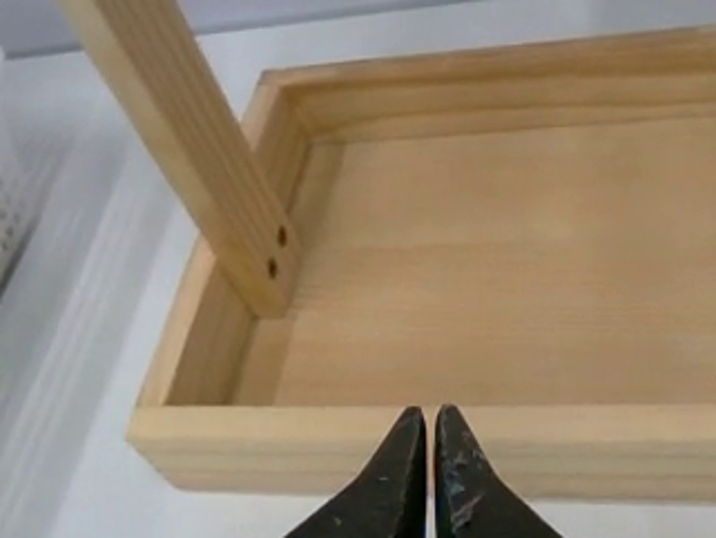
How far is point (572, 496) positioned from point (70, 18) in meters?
0.259

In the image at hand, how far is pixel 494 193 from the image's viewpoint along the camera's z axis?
1.514 feet

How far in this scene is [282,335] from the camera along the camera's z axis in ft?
1.451

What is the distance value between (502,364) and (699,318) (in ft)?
0.296

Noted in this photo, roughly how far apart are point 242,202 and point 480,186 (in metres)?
0.132

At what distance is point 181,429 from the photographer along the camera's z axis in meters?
0.363

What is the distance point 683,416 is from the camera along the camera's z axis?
0.978 feet

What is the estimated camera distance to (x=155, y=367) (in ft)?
1.279

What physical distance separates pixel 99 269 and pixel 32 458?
123 millimetres

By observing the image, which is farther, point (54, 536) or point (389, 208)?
point (389, 208)

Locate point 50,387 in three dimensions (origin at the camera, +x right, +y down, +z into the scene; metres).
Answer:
(-0.161, 0.063, 0.475)

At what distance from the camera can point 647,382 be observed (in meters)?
0.364

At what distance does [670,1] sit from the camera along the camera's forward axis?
532mm

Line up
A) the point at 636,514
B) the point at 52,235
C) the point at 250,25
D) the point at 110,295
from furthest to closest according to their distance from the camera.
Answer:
the point at 250,25
the point at 52,235
the point at 110,295
the point at 636,514

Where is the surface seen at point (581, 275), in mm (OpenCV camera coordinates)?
(107, 3, 410)

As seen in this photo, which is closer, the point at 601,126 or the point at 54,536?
the point at 54,536

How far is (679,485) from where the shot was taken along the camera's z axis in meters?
0.318

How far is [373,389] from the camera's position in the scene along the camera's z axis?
0.405 m

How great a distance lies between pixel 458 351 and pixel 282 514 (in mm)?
107

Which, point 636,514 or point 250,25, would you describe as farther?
point 250,25

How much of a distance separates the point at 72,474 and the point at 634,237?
0.967ft

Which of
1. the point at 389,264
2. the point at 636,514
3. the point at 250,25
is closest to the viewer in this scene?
the point at 636,514

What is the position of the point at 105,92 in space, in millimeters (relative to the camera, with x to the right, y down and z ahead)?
(-177, -125, 647)
